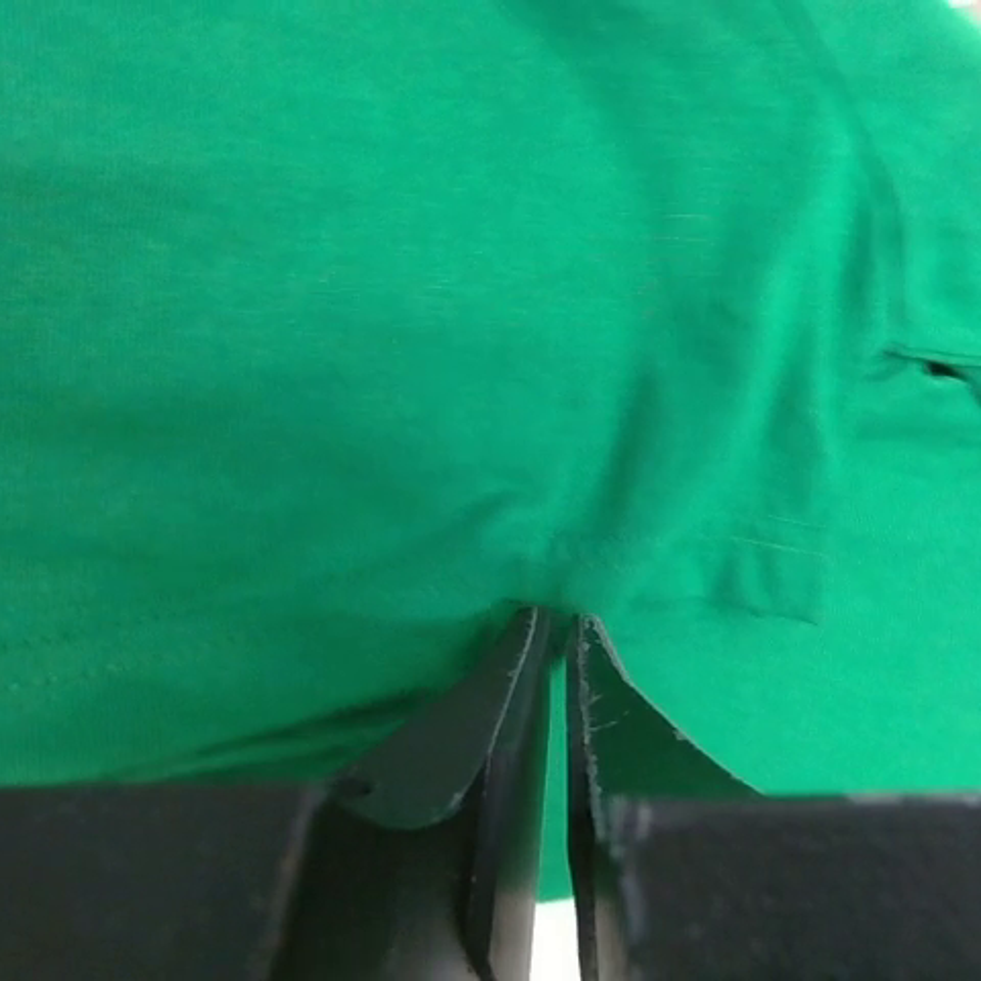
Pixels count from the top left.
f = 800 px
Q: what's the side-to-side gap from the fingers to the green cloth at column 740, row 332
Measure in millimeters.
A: right 38 millimeters
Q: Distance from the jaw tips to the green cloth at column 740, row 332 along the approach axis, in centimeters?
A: 5.6 centimeters
